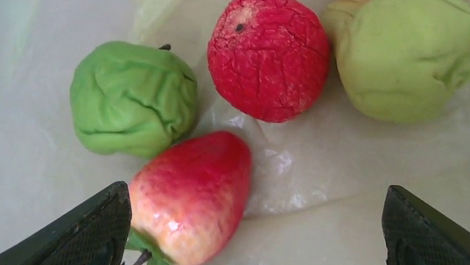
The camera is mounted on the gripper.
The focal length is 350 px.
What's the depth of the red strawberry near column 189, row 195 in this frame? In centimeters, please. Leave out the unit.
15.9
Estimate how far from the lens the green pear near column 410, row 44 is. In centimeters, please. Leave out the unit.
13.9
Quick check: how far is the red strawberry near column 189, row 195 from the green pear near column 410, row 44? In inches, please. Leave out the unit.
4.6
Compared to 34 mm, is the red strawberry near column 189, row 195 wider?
yes
